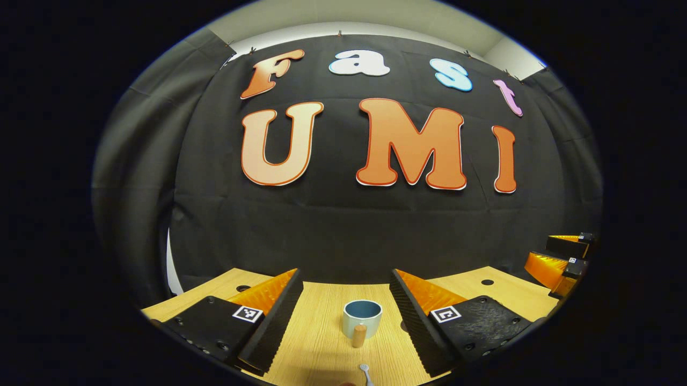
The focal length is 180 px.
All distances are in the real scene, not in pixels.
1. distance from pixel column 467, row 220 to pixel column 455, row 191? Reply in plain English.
They're about 14.3 cm apart.
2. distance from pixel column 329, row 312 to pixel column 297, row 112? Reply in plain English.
Roughly 77.2 cm.
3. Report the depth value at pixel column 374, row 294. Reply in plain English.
The depth is 53.3 cm.
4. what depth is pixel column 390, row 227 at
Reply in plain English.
I'd say 53.9 cm.
